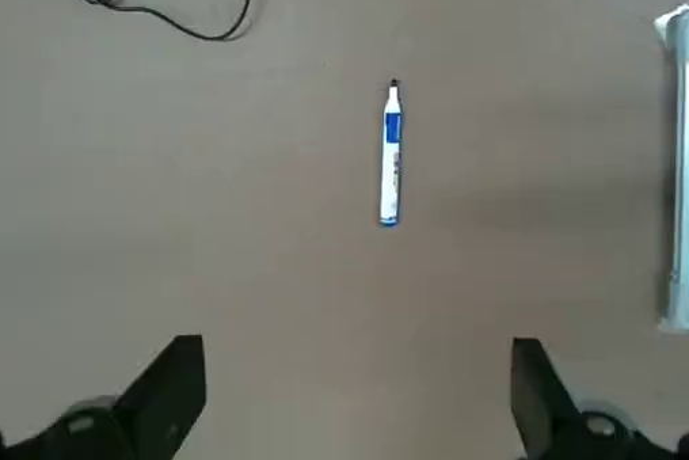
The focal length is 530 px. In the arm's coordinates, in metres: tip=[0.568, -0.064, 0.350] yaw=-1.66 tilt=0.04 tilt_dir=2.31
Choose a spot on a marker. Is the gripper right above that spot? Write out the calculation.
Marker: at (389, 155)
Going straight down, the gripper lands at: (395, 172)
Offset right in the picture ~ -0.004 m
Offset up in the picture ~ 0.016 m
Picture right, in the arm's axes = (cos(yaw), sin(yaw)) = (cos(-1.66), sin(-1.66)) = (-0.089, -0.996)
Picture up, in the arm's axes = (-sin(yaw), cos(yaw)) = (0.996, -0.089)
Move = offset right * picture right + offset up * picture up = -0.004 * (-0.089, -0.996) + 0.016 * (0.996, -0.089) = (0.016, 0.003) m
Goal = tip + move = (0.568, -0.064) + (0.016, 0.003) = (0.584, -0.061) m
Distance to move = sqrt(0.016**2 + 0.003**2) = 0.016 m
Lined up (within 0.02 m)? 0.016 < 0.02, so yes
